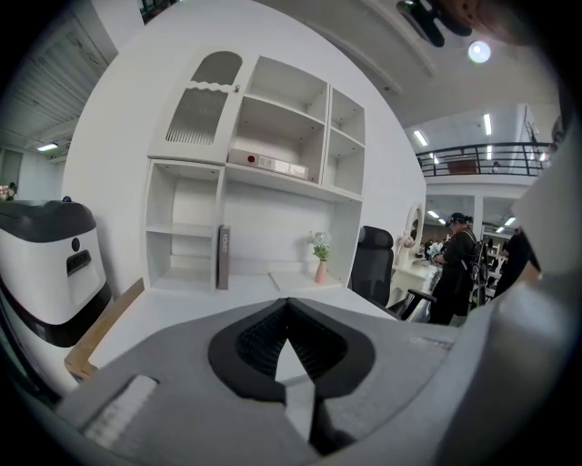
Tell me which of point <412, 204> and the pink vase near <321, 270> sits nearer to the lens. The pink vase near <321, 270>
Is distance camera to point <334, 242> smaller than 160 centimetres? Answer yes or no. Yes
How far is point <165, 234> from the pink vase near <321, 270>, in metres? 0.841 metres
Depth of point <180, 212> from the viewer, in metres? 0.598 metres
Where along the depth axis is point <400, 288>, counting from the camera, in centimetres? 129.0 centimetres
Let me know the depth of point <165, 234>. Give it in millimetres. 536 millimetres
